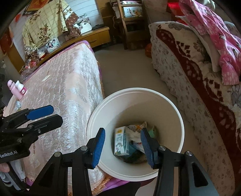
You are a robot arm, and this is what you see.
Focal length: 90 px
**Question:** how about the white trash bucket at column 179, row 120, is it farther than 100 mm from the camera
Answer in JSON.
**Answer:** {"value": true}

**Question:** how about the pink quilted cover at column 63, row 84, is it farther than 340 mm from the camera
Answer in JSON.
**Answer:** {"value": false}

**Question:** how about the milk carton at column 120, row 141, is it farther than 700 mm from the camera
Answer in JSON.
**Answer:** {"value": false}

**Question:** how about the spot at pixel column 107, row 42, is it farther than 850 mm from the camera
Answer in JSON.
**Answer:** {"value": true}

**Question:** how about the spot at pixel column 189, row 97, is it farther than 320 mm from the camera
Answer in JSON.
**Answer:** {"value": true}

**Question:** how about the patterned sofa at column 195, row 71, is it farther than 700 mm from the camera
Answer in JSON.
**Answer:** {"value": false}

